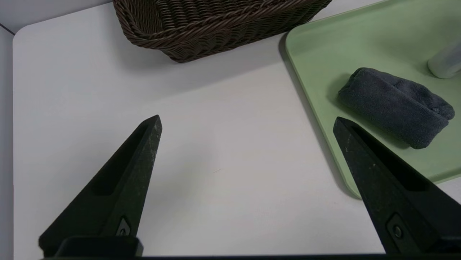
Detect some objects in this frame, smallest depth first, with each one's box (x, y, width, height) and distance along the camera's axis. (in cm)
brown wicker basket: [113, 0, 219, 62], 26.1 cm
dark gray towel: [339, 68, 116, 81], 26.7 cm
green tray: [286, 0, 175, 198], 35.2 cm

